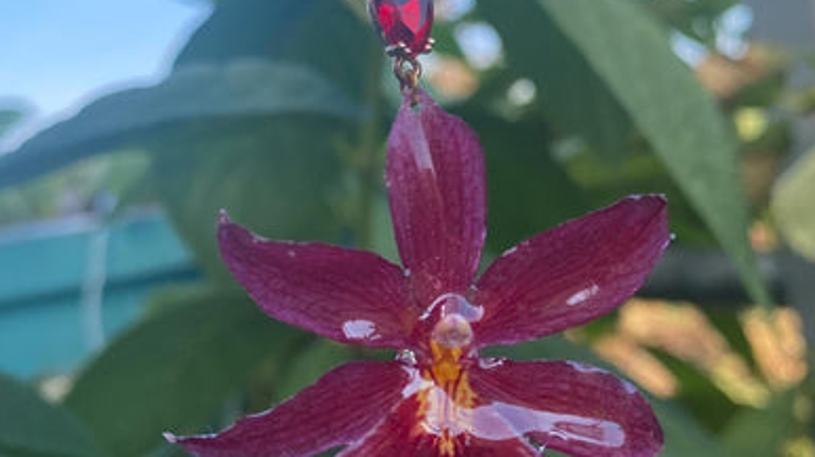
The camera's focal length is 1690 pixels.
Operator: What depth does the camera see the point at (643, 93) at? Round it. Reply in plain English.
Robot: Along the camera's viewing axis, the point at (643, 93) is 0.24 m out.
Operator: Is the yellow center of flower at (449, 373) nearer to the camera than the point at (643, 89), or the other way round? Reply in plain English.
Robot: Of the point at (643, 89) and the yellow center of flower at (449, 373), the one in front from the camera's view is the yellow center of flower at (449, 373).
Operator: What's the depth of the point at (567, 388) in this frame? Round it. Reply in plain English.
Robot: The distance between the camera and the point at (567, 388) comes out to 0.16 m.
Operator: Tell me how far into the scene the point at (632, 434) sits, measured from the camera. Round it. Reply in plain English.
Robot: The camera sees the point at (632, 434) at a depth of 0.16 m.
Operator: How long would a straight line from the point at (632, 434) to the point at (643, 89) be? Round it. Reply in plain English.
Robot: The straight-line distance between the point at (632, 434) and the point at (643, 89) is 0.09 m.
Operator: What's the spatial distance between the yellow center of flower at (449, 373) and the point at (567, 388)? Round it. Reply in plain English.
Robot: The distance of the yellow center of flower at (449, 373) from the point at (567, 388) is about 0.01 m.
